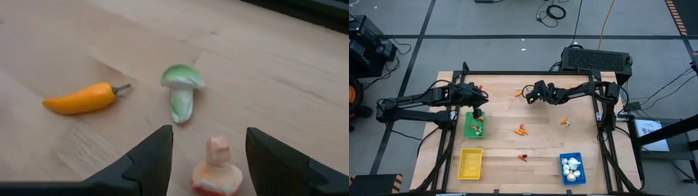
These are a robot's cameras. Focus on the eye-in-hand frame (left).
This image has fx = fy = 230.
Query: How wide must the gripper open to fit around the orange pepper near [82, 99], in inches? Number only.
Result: 0.7
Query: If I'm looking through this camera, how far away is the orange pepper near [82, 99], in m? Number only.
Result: 0.156
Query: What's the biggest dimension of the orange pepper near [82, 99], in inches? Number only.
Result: 2.2
